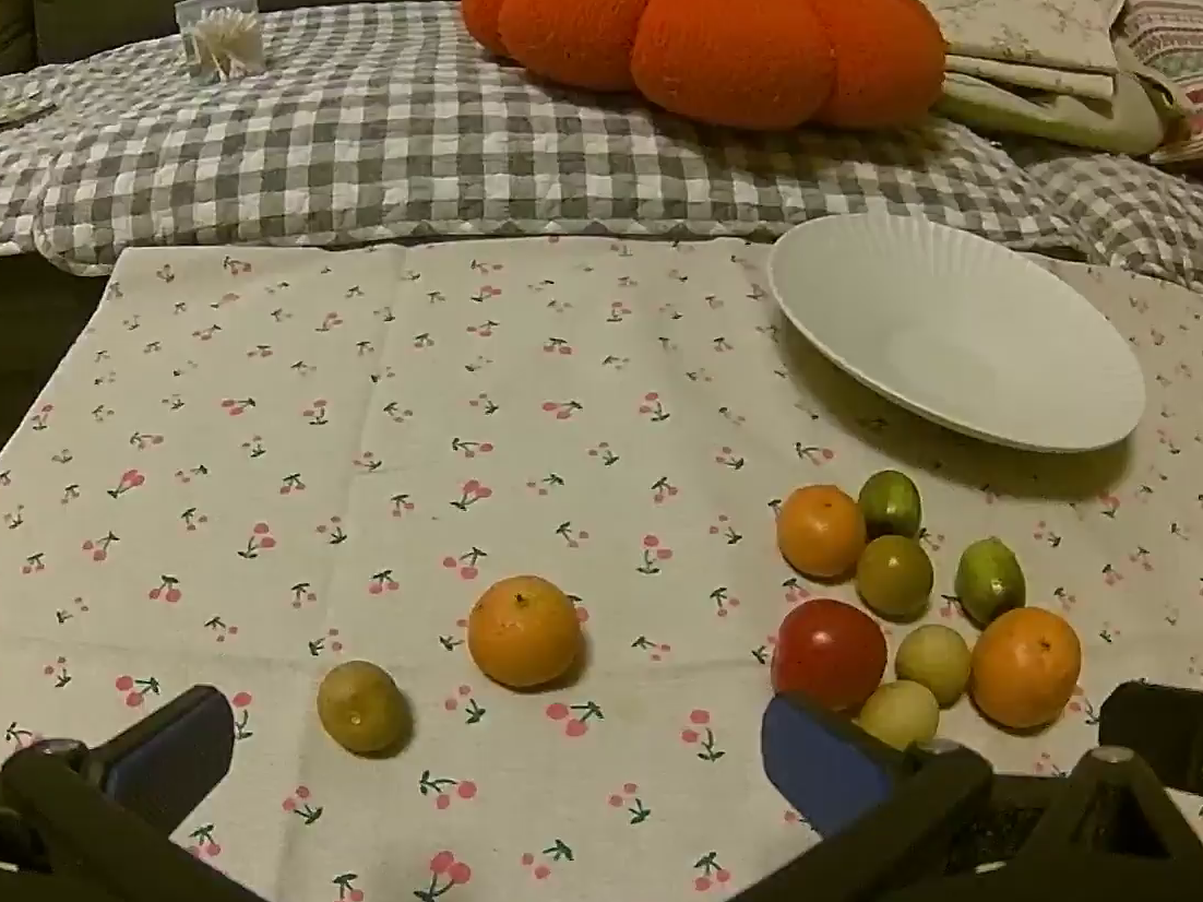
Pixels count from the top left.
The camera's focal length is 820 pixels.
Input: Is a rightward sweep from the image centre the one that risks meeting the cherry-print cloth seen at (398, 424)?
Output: no
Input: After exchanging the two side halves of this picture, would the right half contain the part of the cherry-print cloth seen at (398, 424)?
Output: yes
